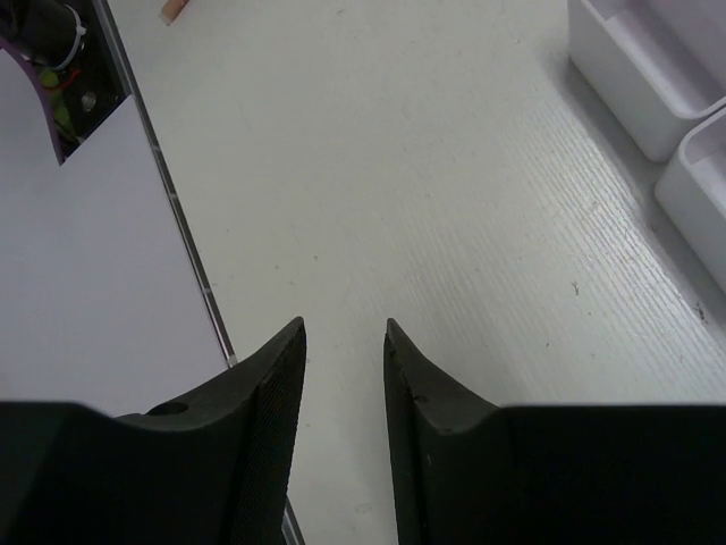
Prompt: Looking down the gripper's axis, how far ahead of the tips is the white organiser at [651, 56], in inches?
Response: approximately 6.8in

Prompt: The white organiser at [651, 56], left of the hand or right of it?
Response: right

